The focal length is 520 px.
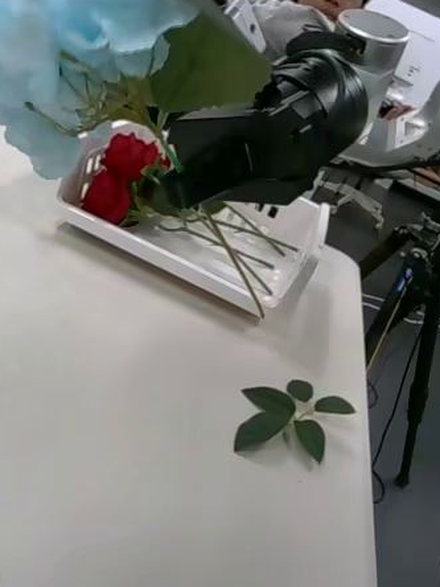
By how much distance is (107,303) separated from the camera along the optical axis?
0.612m

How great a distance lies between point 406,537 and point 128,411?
4.547 ft

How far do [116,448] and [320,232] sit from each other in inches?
16.91

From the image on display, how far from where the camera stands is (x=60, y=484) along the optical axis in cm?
39.8

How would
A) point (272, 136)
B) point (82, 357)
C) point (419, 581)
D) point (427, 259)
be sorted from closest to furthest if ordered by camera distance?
point (272, 136) < point (82, 357) < point (427, 259) < point (419, 581)

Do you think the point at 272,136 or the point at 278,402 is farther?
the point at 278,402

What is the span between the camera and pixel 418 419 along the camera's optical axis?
60.96 inches

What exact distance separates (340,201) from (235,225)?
135.58 inches

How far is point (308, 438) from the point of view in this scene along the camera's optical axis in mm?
531

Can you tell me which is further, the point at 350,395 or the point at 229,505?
the point at 350,395

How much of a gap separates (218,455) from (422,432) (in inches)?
69.06

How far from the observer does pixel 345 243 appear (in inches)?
136.42

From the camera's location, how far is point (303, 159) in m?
0.344

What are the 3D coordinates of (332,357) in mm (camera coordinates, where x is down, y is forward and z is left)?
(86, 705, -152)

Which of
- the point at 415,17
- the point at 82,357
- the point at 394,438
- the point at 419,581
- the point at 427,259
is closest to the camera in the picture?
the point at 82,357

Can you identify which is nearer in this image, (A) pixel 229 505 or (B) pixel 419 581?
(A) pixel 229 505

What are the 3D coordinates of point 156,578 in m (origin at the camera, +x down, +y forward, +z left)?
(0.199, 0.368, 0.044)

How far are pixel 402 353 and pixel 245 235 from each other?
1.791 meters

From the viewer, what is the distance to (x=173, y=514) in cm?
41.4

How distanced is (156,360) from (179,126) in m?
0.276

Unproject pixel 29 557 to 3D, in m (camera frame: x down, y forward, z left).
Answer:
(0.174, 0.347, 0.126)

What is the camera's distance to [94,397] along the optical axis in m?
0.483

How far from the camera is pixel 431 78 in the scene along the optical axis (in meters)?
2.481
